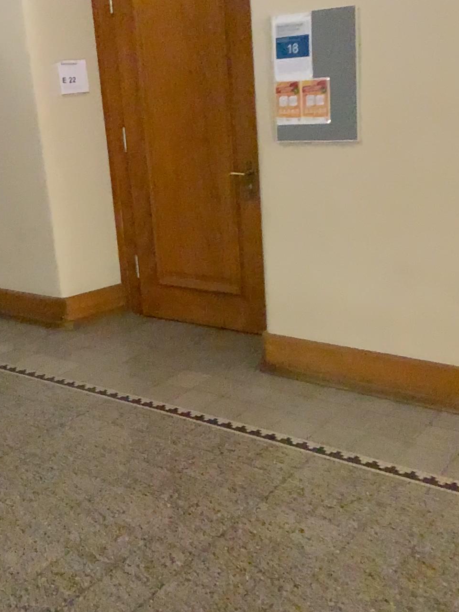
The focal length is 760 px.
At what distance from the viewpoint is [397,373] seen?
3.68 meters

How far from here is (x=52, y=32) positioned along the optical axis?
4673mm

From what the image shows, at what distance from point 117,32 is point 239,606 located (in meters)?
3.62

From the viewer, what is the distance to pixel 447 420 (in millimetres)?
3446

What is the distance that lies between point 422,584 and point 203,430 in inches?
53.0

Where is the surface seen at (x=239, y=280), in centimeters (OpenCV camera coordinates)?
(6, -16, 471)

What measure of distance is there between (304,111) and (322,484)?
67.6 inches

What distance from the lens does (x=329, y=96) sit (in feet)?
11.4

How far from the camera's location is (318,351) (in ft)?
12.9

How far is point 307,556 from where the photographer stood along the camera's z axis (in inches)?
102

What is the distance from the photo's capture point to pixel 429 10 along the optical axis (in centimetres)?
312

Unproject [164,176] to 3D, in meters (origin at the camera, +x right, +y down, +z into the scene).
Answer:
(-0.42, -0.84, 4.86)

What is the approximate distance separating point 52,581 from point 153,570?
0.33 meters

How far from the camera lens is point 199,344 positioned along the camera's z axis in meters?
4.64

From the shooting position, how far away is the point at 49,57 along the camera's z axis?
4705 mm

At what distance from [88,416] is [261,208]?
135 centimetres

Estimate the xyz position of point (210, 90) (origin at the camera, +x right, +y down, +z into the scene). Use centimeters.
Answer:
(-11, -129, 447)
